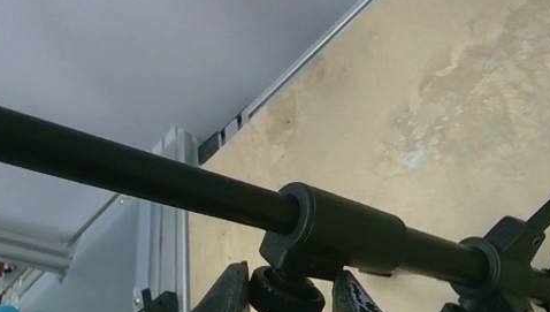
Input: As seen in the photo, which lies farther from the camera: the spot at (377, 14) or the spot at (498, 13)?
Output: spot at (377, 14)
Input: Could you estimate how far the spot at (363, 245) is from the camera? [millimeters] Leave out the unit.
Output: 118
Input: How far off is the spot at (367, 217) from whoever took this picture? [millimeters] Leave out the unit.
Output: 120
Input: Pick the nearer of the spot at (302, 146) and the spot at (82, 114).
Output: spot at (302, 146)
